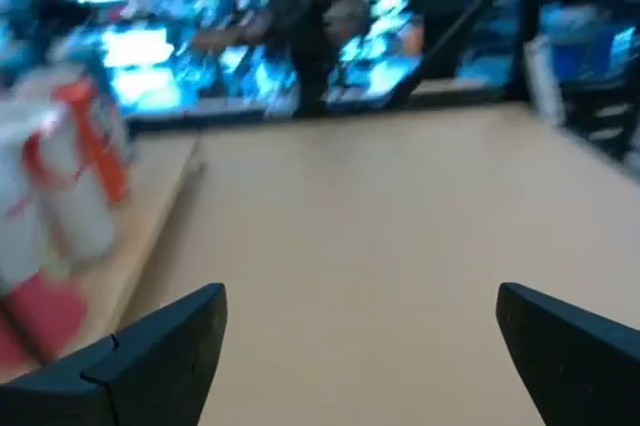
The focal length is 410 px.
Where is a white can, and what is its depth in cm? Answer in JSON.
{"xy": [32, 125], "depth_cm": 25.5}
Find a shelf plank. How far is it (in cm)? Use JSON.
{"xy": [110, 277], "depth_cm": 32.2}
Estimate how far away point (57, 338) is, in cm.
26.9
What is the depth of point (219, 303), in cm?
10.2
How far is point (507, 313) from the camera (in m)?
0.10
